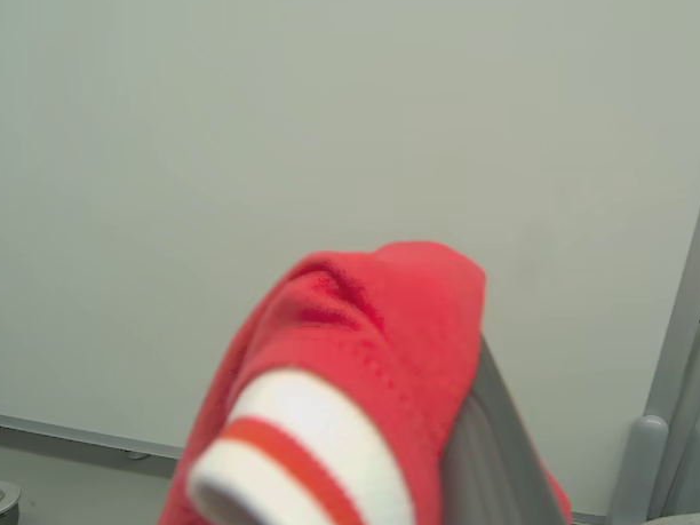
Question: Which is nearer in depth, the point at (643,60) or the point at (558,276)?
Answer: Pretty sure it's the point at (643,60).

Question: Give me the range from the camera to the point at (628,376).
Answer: I'd estimate 612 mm.

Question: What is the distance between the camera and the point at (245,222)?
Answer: That's 648 mm.

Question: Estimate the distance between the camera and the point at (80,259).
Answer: The point at (80,259) sits about 716 mm away.

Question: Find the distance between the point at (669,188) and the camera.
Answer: I'd say 535 mm.

